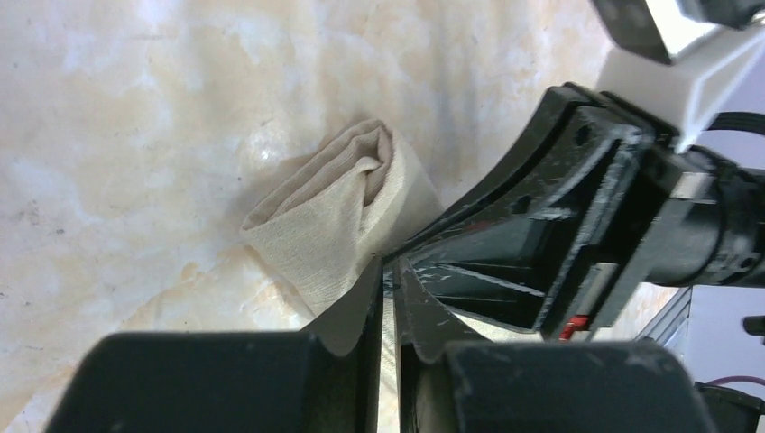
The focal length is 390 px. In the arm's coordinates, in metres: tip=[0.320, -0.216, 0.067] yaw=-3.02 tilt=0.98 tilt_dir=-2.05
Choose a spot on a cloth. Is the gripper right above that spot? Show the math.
Cloth: pixel (354, 203)
Spot straight below the gripper: (354, 257)
Gap right in the picture ≈ -0.001 m
Gap up in the picture ≈ 0.022 m
Picture right, in the arm's axes = (cos(yaw), sin(yaw)) = (cos(-3.02), sin(-3.02)) = (-0.993, -0.121)
Picture up, in the arm's axes = (-sin(yaw), cos(yaw)) = (0.121, -0.993)
Move = gap right × picture right + gap up × picture up = -0.001 × (-0.993, -0.121) + 0.022 × (0.121, -0.993) = (0.004, -0.022) m
New position = tip + move = (0.320, -0.216) + (0.004, -0.022) = (0.324, -0.238) m
Length of the move = √(0.004² + (-0.022)²) = 0.022 m
Lined up (within 0.02 m)? 0.022 ≥ 0.02, so no
